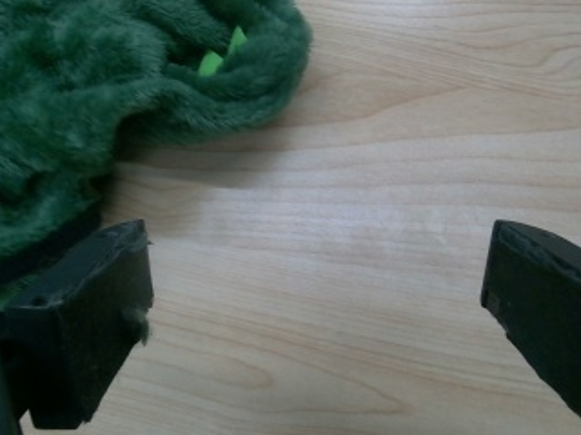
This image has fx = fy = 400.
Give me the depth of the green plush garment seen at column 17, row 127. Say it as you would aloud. twelve centimetres
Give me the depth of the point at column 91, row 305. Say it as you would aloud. seven centimetres
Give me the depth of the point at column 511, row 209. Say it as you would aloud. sixteen centimetres
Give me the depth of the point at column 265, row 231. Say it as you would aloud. sixteen centimetres
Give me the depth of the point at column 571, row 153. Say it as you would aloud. seventeen centimetres
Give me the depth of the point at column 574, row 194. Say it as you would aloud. sixteen centimetres
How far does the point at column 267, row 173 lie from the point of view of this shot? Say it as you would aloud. seventeen centimetres
